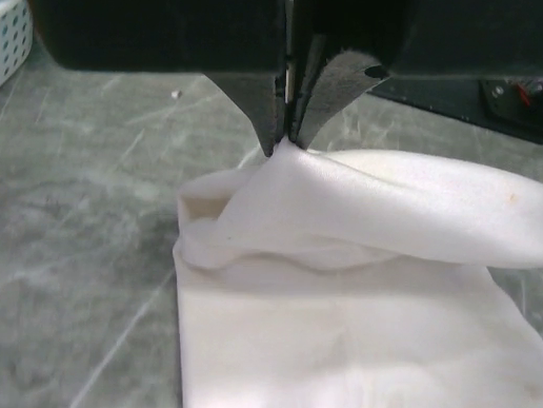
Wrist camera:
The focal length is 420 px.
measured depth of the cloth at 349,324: 0.281 m
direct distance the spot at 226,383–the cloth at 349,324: 0.093 m
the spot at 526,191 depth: 0.213 m
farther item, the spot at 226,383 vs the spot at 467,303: The spot at 467,303
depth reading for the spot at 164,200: 0.289 m
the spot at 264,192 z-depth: 0.158 m
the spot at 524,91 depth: 0.512 m
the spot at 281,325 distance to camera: 0.266 m
